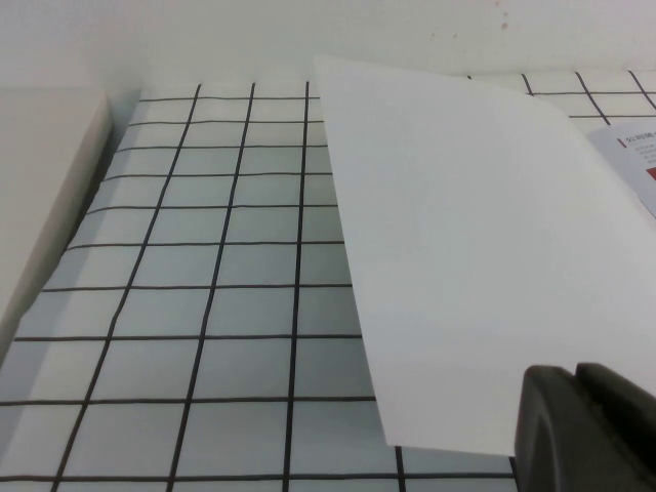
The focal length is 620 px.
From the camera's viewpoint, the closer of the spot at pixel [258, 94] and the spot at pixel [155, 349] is the spot at pixel [155, 349].
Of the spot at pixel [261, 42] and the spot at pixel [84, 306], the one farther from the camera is the spot at pixel [261, 42].
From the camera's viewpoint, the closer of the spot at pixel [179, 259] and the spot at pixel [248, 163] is the spot at pixel [179, 259].
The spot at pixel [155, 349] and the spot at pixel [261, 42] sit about 316 mm from each other.
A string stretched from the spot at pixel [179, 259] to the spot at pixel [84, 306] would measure 62 mm.
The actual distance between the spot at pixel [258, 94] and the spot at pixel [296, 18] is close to 71 mm.
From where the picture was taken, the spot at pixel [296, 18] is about 529 mm away.
